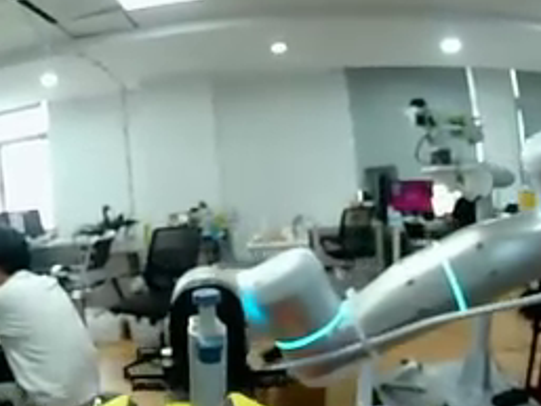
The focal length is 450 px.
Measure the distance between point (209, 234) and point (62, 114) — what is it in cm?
266.6

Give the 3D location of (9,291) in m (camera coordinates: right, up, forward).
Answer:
(-0.974, -0.332, 1.456)

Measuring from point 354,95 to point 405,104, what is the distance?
25.60 inches

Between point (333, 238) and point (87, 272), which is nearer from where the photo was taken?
point (87, 272)

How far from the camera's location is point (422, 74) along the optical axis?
525.5 cm

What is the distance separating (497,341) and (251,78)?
3.788m

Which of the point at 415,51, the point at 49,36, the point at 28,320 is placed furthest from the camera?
the point at 415,51

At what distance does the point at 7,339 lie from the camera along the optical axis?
4.696 ft

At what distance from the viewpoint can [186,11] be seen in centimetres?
329.2

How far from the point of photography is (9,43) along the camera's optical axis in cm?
313.7

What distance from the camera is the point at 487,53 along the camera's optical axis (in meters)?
4.550

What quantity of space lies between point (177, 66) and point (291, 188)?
1.850 metres

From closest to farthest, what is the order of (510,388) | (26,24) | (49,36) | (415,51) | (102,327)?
(510,388)
(26,24)
(49,36)
(102,327)
(415,51)

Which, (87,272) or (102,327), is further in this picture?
(102,327)

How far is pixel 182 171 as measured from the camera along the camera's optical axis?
498.9 centimetres

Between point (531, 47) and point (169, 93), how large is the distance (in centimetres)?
423.2

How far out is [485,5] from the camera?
3.311 meters

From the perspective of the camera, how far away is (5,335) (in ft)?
4.668

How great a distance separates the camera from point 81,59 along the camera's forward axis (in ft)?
12.198

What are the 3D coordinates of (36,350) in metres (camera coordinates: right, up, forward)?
(-0.853, -0.551, 1.432)

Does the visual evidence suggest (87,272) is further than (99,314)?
No

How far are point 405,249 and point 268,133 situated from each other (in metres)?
1.996

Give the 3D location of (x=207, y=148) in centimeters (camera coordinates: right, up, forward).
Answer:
(-70.2, 62.1, 500.9)
